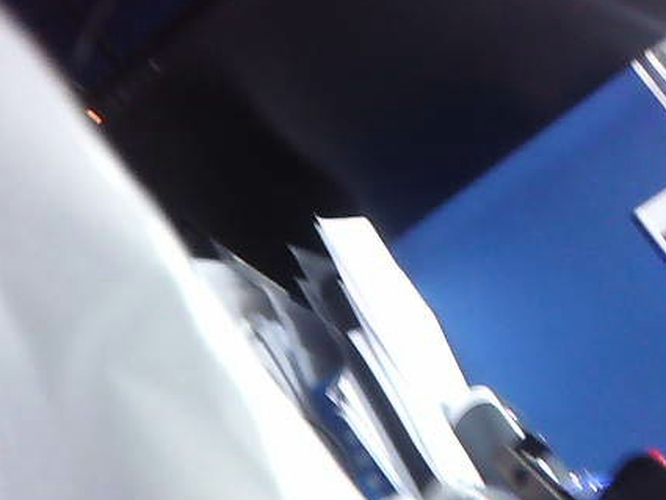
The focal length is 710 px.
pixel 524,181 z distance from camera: 669 mm
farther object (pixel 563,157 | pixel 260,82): pixel 563,157
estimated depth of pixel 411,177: 599 mm
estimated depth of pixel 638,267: 635 mm
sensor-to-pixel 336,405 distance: 437 mm
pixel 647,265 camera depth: 633 mm
